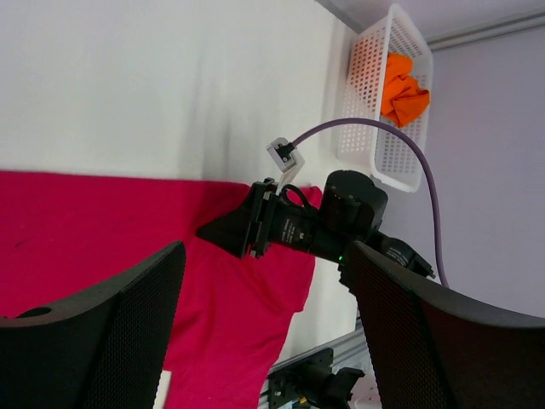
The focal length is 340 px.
Which object lies further away from the lens, pixel (174, 125) or pixel (530, 384)? Tell me briefly.
=> Farther: pixel (174, 125)
which of pixel (325, 295) and pixel (119, 208) does the camera see from farther away
Answer in a sentence.
=> It would be pixel (325, 295).
depth of pixel (85, 332)
Measure in centimetres. Tell me briefly.
=> Approximately 6.8 centimeters.
Find the depth of pixel (387, 366). Measure in centimetres. Tell me briefly.
=> Around 10.1 centimeters.
What's the range from the camera to pixel (373, 72) in centimetres? Answer in a sentence.
=> It's about 65.2 centimeters away.
